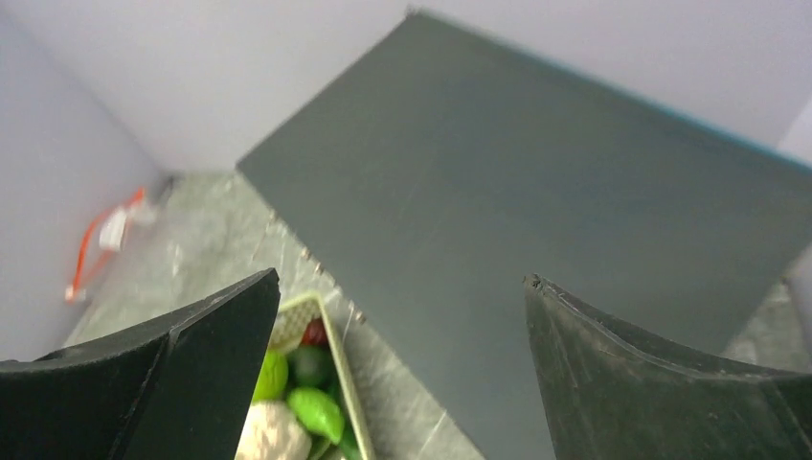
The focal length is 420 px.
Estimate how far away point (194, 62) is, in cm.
69.9
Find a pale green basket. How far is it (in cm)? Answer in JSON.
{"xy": [303, 309], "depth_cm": 60.2}
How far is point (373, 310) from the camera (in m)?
0.32
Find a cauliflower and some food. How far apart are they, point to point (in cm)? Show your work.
Cauliflower: pixel (275, 440), depth: about 46.7 cm
Food: pixel (317, 411), depth: about 50.1 cm
Offset in the image plane: about 4.4 cm
Depth offset = 50.1 - 46.7 = 3.4 cm
Distance = sqrt(offset in the image plane^2 + depth offset^2) = sqrt(4.4^2 + 3.4^2) = 5.6 cm
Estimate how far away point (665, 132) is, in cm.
32.7
